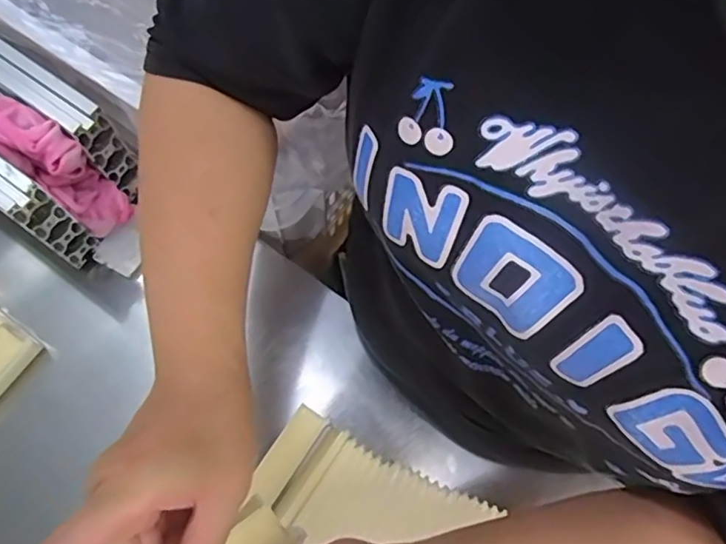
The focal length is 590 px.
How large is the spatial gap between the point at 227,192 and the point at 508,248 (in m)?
0.153

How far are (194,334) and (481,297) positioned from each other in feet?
0.443

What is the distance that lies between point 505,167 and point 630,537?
0.183 meters

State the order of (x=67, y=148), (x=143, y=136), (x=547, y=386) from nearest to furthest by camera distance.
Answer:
(x=547, y=386) → (x=143, y=136) → (x=67, y=148)

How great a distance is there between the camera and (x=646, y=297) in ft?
0.716

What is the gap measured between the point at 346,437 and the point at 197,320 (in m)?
0.204

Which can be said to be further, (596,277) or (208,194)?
(208,194)

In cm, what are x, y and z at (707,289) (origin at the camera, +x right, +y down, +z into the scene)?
(11.2, 0.6, 20.2)

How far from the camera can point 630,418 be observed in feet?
0.802

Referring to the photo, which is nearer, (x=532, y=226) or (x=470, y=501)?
(x=532, y=226)

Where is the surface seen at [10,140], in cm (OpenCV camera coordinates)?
(-24.9, -9.3, 39.6)

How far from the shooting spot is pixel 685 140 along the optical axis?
0.192 metres

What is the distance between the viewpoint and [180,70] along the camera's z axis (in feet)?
0.999

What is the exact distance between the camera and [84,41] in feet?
1.366

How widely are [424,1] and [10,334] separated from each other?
1.412ft

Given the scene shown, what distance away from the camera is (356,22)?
0.240 m

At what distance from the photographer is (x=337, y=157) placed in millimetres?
407

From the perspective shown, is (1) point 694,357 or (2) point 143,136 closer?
(1) point 694,357

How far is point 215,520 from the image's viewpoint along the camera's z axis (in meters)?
0.250

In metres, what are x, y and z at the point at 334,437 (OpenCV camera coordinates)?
(-0.022, 0.125, 0.448)

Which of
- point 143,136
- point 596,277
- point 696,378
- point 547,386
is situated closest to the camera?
point 696,378

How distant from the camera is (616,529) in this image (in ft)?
0.943

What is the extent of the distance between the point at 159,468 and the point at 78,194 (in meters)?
0.298
